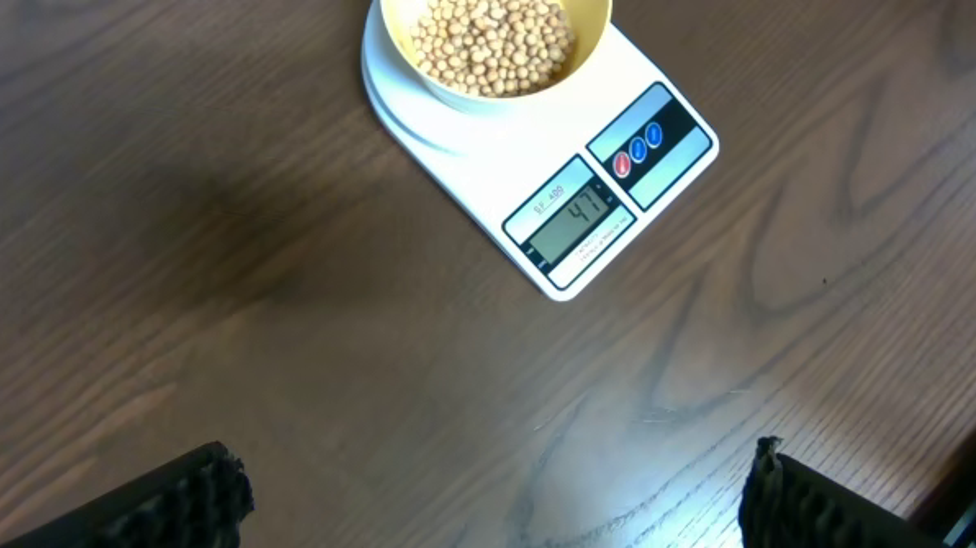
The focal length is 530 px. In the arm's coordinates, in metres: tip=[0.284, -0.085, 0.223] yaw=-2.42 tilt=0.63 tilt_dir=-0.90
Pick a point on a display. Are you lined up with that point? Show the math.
Display: at (583, 211)
Spot straight below the gripper: (481, 415)
Error right in the picture ≈ 0.061 m
Error up in the picture ≈ 0.124 m
Picture right, in the arm's axes = (cos(yaw), sin(yaw)) = (cos(-2.42), sin(-2.42)) = (-0.751, -0.661)
Picture up, in the arm's axes = (-sin(yaw), cos(yaw)) = (0.661, -0.751)
Move = error right × picture right + error up × picture up = 0.061 × (-0.751, -0.661) + 0.124 × (0.661, -0.751) = (0.036, -0.133) m
New position = tip + move = (0.284, -0.085) + (0.036, -0.133) = (0.320, -0.218) m
Length of the move = √(0.036² + (-0.133)²) = 0.138 m
Lined up (within 0.02 m)? 0.138 ≥ 0.02, so no
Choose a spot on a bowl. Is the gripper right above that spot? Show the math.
Bowl: at (482, 105)
Spot straight below the gripper: (481, 415)
Error right in the picture ≈ -0.003 m
Error up in the picture ≈ 0.162 m
Picture right, in the arm's axes = (cos(yaw), sin(yaw)) = (cos(-2.42), sin(-2.42)) = (-0.751, -0.661)
Picture up, in the arm's axes = (-sin(yaw), cos(yaw)) = (0.661, -0.751)
Move = error right × picture right + error up × picture up = -0.003 × (-0.751, -0.661) + 0.162 × (0.661, -0.751) = (0.109, -0.120) m
New position = tip + move = (0.284, -0.085) + (0.109, -0.120) = (0.393, -0.205) m
Length of the move = √(0.109² + (-0.120)²) = 0.162 m
Lined up (within 0.02 m)? 0.162 ≥ 0.02, so no
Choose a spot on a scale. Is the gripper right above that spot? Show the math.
Scale: at (565, 172)
Spot straight below the gripper: (481, 415)
Error right in the picture ≈ 0.049 m
Error up in the picture ≈ 0.148 m
Picture right, in the arm's axes = (cos(yaw), sin(yaw)) = (cos(-2.42), sin(-2.42)) = (-0.751, -0.661)
Picture up, in the arm's axes = (-sin(yaw), cos(yaw)) = (0.661, -0.751)
Move = error right × picture right + error up × picture up = 0.049 × (-0.751, -0.661) + 0.148 × (0.661, -0.751) = (0.061, -0.144) m
New position = tip + move = (0.284, -0.085) + (0.061, -0.144) = (0.345, -0.229) m
Length of the move = √(0.061² + (-0.144)²) = 0.156 m
Lined up (within 0.02 m)? 0.156 ≥ 0.02, so no
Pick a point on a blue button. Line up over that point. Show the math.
Blue button: at (652, 133)
Spot straight below the gripper: (481, 415)
Error right in the picture ≈ 0.105 m
Error up in the picture ≈ 0.177 m
Picture right, in the arm's axes = (cos(yaw), sin(yaw)) = (cos(-2.42), sin(-2.42)) = (-0.751, -0.661)
Picture up, in the arm's axes = (-sin(yaw), cos(yaw)) = (0.661, -0.751)
Move = error right × picture right + error up × picture up = 0.105 × (-0.751, -0.661) + 0.177 × (0.661, -0.751) = (0.038, -0.202) m
New position = tip + move = (0.284, -0.085) + (0.038, -0.202) = (0.322, -0.287) m
Length of the move = √(0.038² + (-0.202)²) = 0.206 m
Lined up before moving (within 0.02 m)? 0.206 ≥ 0.02, so no
